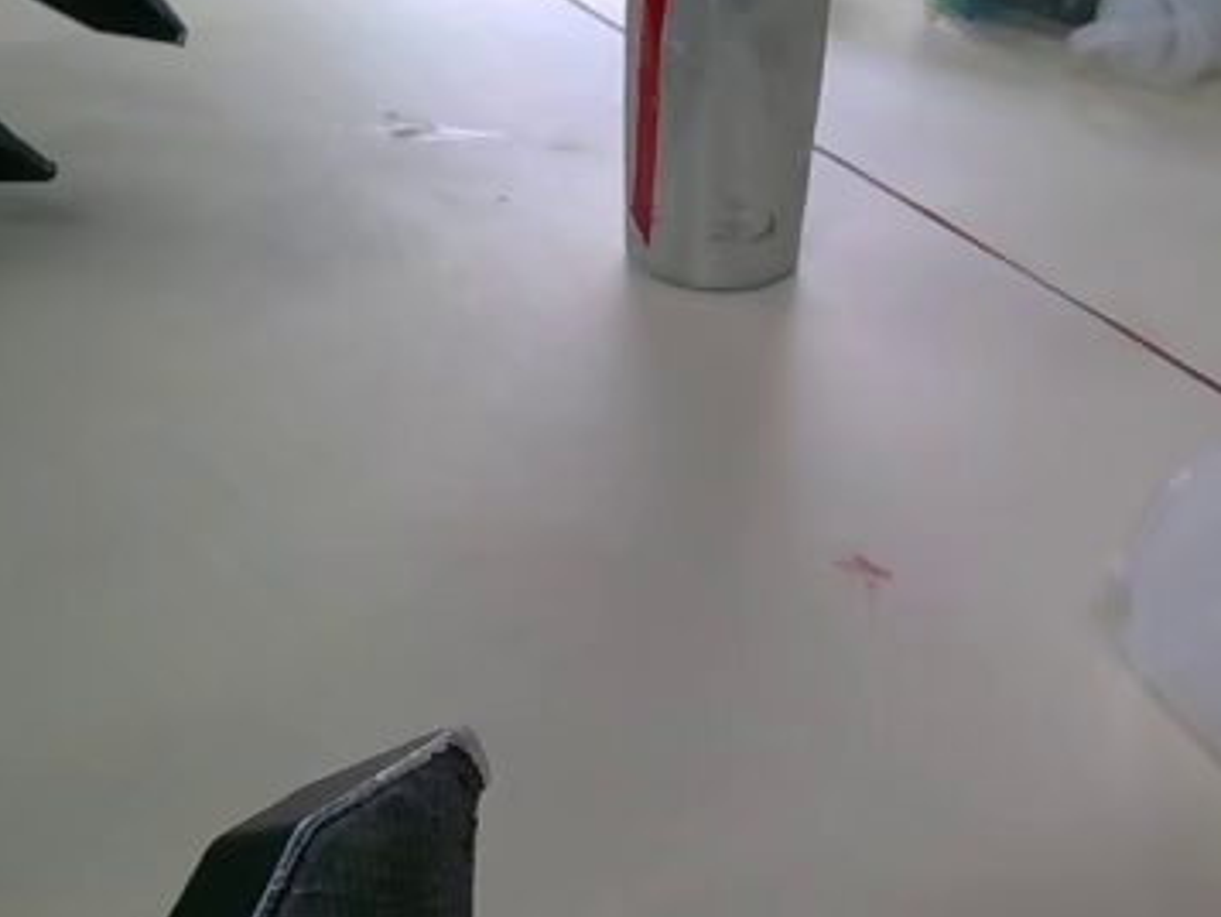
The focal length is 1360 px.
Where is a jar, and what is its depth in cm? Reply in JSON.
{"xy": [730, 63], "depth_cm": 32.5}
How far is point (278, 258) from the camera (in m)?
0.342
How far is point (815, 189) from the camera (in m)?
0.427
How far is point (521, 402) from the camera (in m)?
0.308
